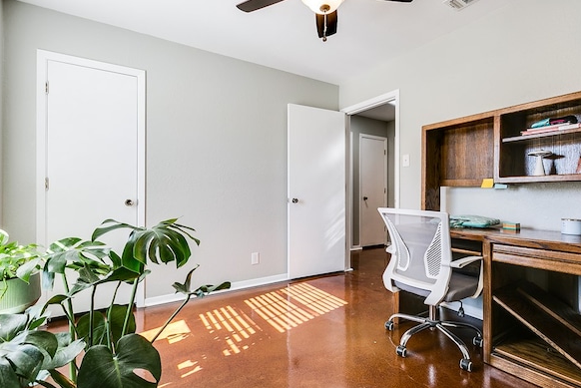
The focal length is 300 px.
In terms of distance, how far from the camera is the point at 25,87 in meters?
2.33

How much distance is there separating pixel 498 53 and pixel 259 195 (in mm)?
2492

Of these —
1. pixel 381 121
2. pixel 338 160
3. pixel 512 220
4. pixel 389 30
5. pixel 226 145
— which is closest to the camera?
pixel 512 220

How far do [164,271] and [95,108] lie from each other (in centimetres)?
155

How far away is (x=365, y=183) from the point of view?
18.2ft

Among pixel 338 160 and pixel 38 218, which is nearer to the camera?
pixel 38 218

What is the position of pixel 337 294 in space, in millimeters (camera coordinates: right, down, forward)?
(484, 1026, 3035)

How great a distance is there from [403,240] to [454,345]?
0.83 metres

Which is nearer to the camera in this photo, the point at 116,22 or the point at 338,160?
the point at 116,22

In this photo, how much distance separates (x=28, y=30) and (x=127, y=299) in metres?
2.31

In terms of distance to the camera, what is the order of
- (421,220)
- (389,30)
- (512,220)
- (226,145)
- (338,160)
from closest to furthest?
(421,220) < (512,220) < (389,30) < (226,145) < (338,160)

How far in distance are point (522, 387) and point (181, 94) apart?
3.32m

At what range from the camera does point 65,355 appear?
799 mm

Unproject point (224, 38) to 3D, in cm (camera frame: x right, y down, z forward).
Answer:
(-61, -144, 281)

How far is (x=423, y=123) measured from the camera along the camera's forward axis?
113 inches

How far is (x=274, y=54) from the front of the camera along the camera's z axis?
3107mm

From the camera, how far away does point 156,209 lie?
2.80 metres

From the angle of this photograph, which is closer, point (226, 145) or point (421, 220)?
point (421, 220)

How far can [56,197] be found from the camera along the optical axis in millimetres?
2429

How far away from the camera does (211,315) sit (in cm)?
257

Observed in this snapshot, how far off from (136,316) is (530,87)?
3.53m

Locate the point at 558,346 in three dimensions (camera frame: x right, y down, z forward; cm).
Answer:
(140, 80, 154)

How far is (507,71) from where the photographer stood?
2.25 meters
